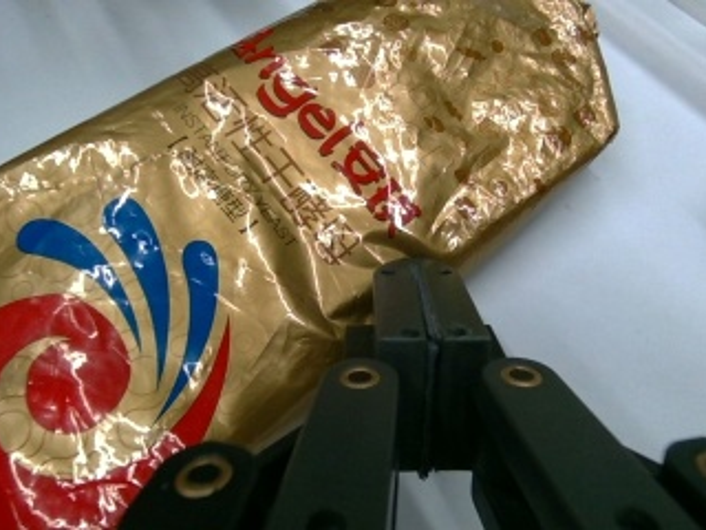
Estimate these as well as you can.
Q: What's the depth to the point at <111, 144> (m)? Round it.
A: Approx. 0.09 m.
Q: What's the distance to the point at <665, 164> from the camera position (m)? Round it.
A: Approx. 0.13 m.
Q: Check whether the distance from the camera to the crinkled gold foil bag @ <270, 208> exceeds 0.06 m. Return a boolean.
A: True
